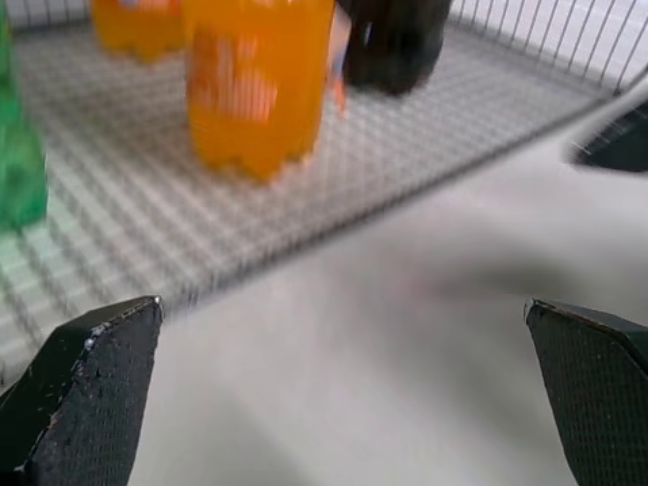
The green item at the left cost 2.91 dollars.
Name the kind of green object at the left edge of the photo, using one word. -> Bottle
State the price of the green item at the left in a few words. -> 2.91 dollars
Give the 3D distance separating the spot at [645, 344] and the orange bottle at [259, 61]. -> 7.0 inches
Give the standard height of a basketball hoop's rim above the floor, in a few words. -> 10 feet (about 3.05 metres)
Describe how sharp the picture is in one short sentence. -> The picture is blurry, with the items on the rack looking soft.
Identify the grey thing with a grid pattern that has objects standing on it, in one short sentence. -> It is a wire mesh rack or basket.
